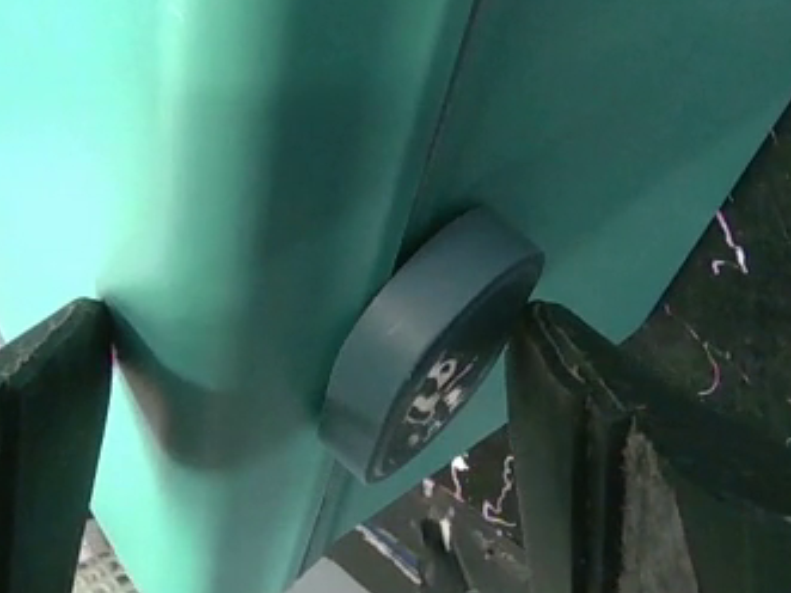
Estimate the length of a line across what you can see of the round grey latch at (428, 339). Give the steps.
Actual span ≈ 4.1 cm
Edges: (342, 460), (508, 228)
Apparent span = √((508 - 342)² + (460 - 228)²) = 285 px
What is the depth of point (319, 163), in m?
0.101
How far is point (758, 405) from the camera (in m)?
0.247
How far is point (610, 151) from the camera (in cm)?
15.0
